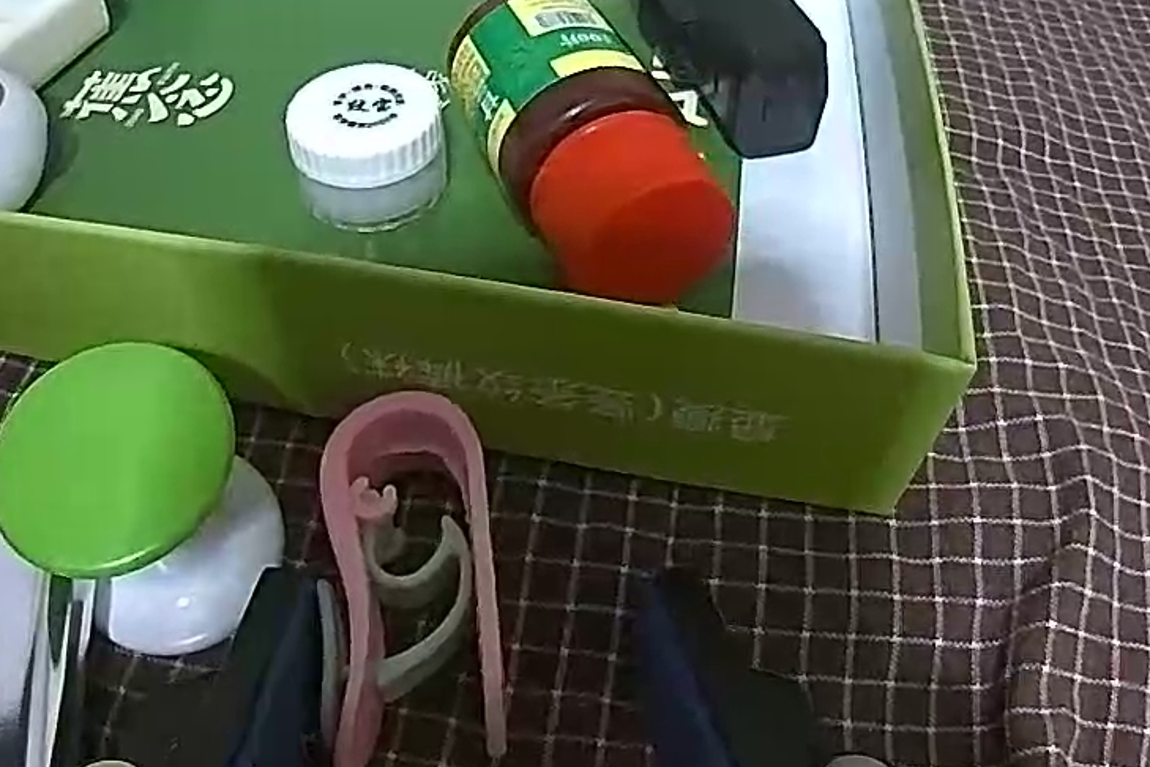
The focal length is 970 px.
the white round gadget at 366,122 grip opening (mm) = 26
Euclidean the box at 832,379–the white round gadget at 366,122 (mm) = 87
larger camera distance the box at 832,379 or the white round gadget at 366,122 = white round gadget
